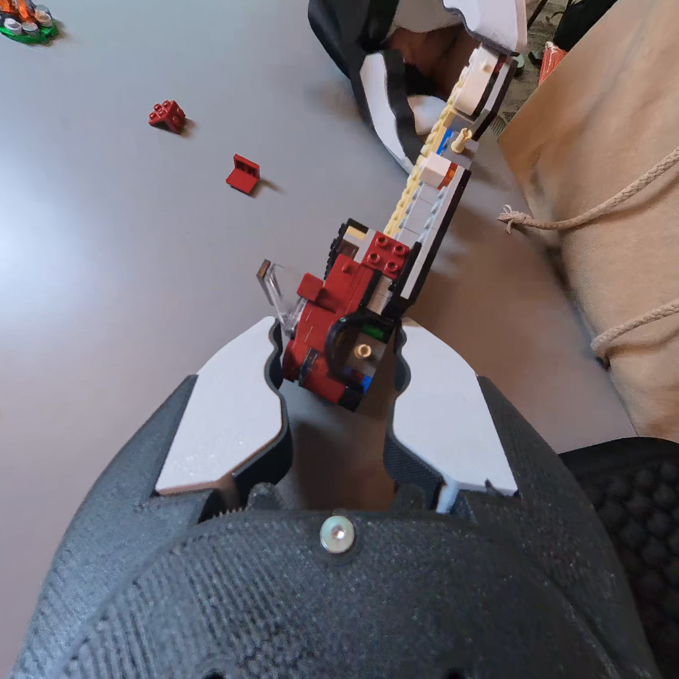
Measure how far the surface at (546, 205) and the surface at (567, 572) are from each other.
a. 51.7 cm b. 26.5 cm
b
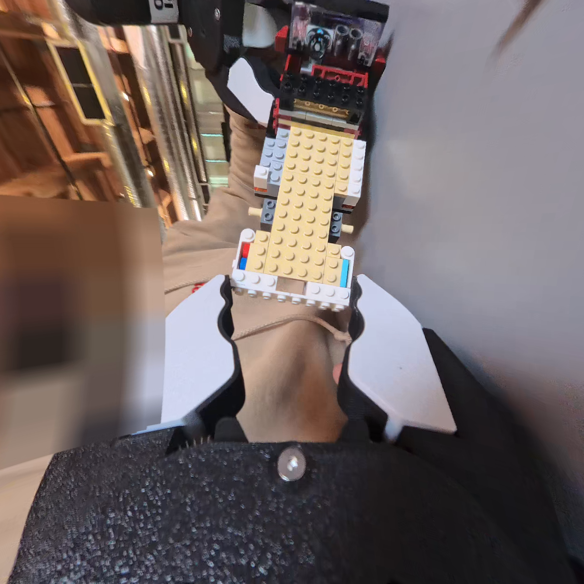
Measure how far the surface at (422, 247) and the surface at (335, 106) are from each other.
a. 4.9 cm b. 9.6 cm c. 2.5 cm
b
